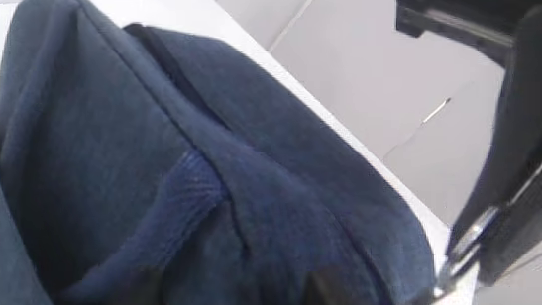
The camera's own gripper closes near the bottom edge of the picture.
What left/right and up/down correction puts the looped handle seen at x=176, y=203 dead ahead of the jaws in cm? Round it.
Jog 2cm left and 2cm up.
